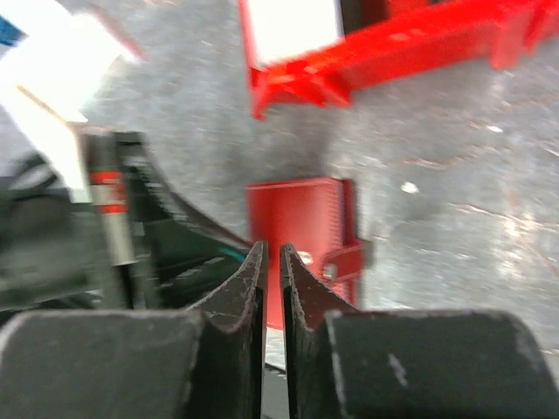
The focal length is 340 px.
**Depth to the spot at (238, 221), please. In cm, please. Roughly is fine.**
28 cm

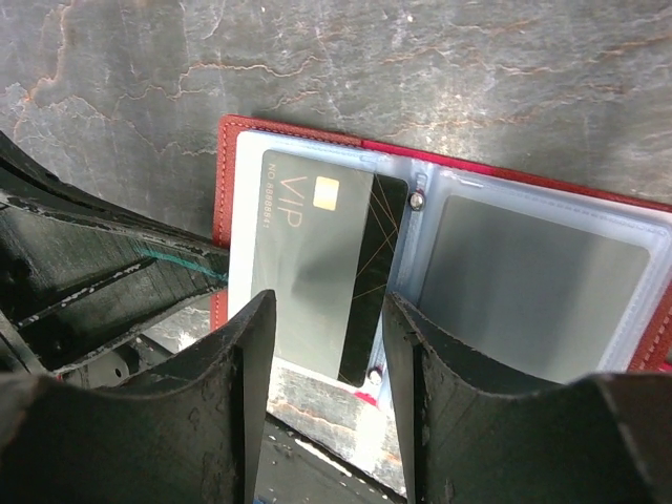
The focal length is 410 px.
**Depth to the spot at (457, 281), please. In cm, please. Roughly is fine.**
13 cm

